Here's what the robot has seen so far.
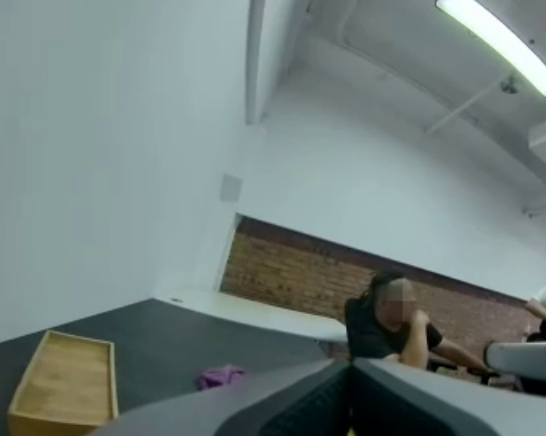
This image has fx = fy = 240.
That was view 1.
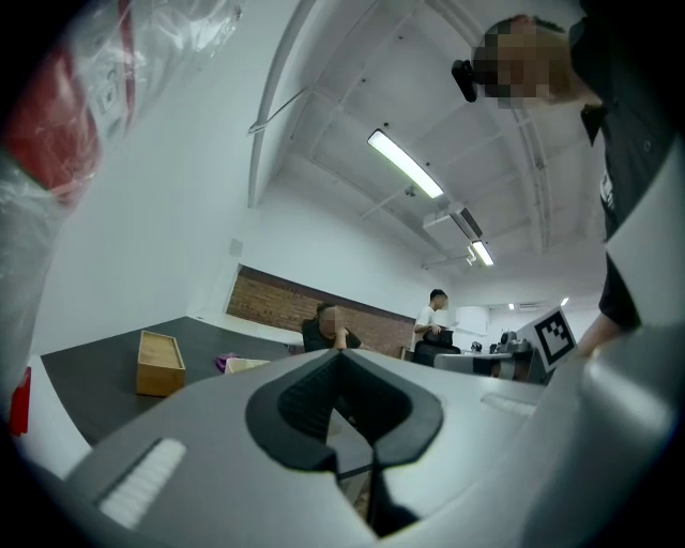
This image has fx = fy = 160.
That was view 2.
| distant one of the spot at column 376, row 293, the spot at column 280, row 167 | the spot at column 376, row 293 |
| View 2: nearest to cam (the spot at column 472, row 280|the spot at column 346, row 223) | the spot at column 346, row 223 |
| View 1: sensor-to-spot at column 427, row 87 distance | 205 cm |
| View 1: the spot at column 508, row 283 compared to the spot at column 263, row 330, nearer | the spot at column 263, row 330 |
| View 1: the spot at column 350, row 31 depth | 194 cm |
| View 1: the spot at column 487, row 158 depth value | 225 cm |
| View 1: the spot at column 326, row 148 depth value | 220 cm |
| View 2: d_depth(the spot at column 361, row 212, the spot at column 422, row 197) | 52 cm |
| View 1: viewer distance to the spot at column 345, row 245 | 205 cm |
